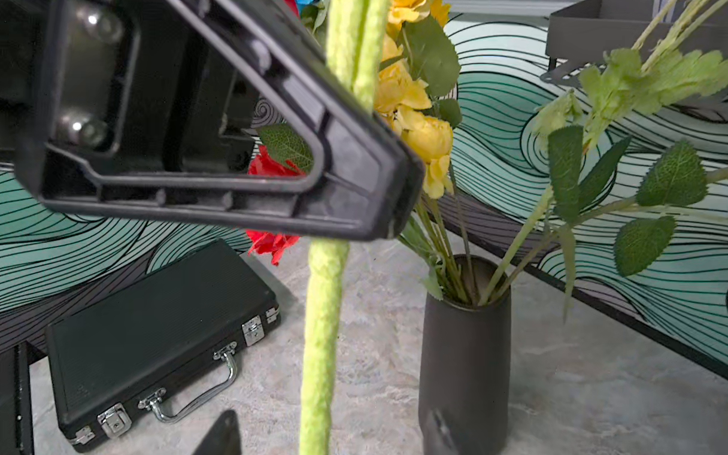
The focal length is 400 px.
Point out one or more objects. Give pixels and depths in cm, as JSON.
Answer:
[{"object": "black case", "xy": [164, 334], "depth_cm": 54.9}]

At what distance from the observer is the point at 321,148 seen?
0.076 meters

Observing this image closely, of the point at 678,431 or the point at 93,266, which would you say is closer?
the point at 678,431

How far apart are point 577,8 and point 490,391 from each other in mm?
379

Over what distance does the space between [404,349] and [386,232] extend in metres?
0.540

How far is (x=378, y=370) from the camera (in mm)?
567

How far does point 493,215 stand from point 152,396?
60.7cm

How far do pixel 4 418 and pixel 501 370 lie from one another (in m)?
0.651

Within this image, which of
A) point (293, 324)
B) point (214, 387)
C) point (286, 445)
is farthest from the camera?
point (293, 324)

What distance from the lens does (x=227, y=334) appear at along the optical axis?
0.563m

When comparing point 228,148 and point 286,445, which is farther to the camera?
point 286,445

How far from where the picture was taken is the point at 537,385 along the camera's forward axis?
544 mm

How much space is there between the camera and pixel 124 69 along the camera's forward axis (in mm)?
87

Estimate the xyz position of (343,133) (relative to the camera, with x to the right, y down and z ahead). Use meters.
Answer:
(-0.004, -0.017, 0.076)

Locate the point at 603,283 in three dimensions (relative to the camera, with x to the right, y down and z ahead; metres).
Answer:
(0.359, 0.077, 0.655)

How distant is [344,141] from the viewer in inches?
2.99

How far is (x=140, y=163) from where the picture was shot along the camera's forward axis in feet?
0.312

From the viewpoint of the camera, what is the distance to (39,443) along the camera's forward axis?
1.641 ft
